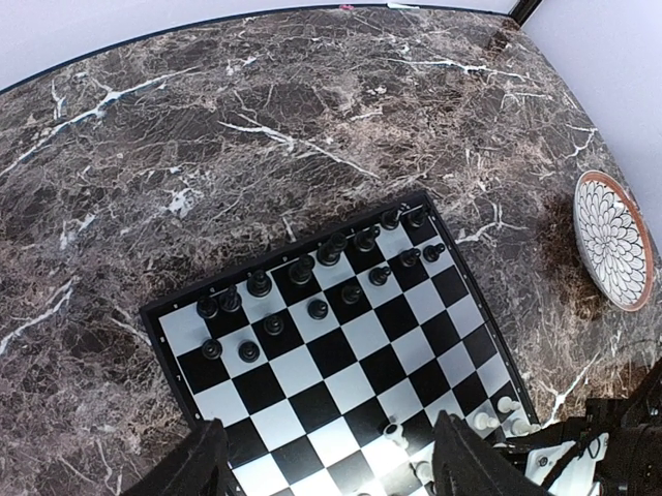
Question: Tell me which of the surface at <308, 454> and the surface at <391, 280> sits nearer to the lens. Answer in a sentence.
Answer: The nearer one is the surface at <308, 454>.

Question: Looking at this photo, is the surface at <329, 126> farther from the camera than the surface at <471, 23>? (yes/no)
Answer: no

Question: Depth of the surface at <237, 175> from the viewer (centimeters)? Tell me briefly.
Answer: Approximately 31.8 centimetres.

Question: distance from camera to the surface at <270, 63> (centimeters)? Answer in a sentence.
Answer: I'd say 37.2 centimetres.

